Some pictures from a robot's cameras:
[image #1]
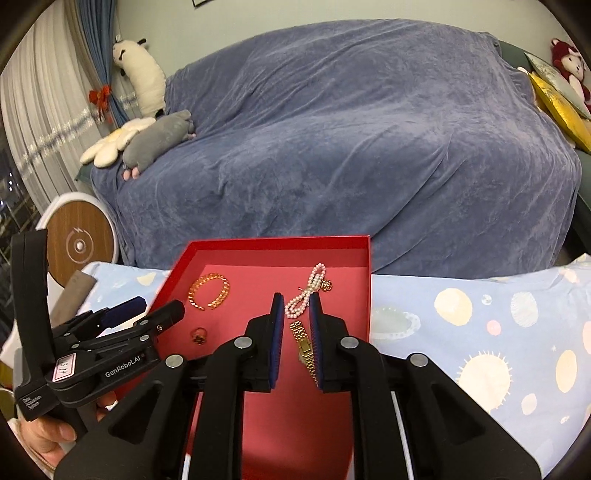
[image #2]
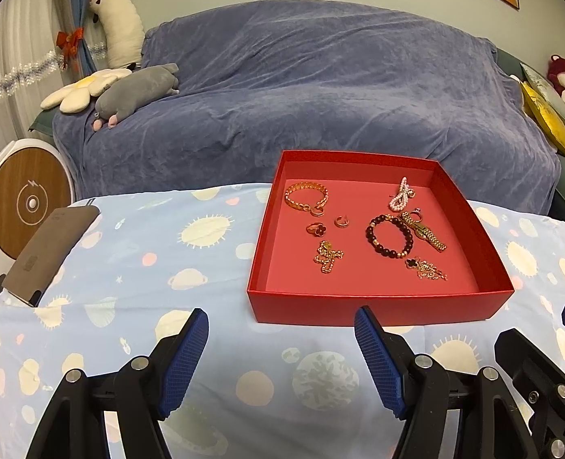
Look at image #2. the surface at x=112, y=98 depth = 759 mm
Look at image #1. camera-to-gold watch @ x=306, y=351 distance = 197 mm
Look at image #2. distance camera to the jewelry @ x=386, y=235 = 280 mm
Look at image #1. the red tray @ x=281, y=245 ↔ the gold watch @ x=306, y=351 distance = 122 mm
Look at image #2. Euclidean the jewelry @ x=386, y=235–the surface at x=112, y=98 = 1107 mm
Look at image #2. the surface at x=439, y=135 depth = 650 mm
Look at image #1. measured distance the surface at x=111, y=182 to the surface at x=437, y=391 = 1330 mm
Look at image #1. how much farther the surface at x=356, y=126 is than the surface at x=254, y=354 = 529 mm
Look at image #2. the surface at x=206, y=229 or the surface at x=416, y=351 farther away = the surface at x=206, y=229
